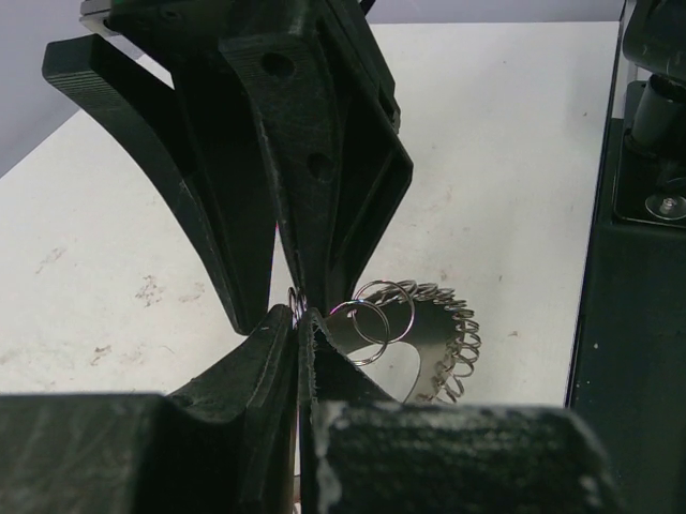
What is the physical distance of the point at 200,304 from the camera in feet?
1.31

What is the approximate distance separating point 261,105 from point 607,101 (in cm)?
48.9

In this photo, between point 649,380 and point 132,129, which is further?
point 649,380

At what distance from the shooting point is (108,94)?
0.13 metres

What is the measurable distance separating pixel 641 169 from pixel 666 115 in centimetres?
4.8

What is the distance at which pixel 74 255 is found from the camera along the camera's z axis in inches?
18.58

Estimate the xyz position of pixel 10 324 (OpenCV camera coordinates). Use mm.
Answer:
(-320, 65, 421)

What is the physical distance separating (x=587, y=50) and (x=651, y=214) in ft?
0.90

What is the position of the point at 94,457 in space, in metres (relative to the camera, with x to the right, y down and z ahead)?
(-0.017, 0.013, 0.030)

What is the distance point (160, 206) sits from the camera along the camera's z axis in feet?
1.64

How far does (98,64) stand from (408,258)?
1.007 feet

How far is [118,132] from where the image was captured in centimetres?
14.0

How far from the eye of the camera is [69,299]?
1.415 feet

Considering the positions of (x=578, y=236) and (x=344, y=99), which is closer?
(x=344, y=99)

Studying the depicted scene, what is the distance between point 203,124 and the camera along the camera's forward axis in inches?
5.97

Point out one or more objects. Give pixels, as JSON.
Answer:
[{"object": "keyring", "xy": [435, 342]}]

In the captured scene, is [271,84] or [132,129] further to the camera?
[132,129]

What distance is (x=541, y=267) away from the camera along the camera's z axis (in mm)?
372
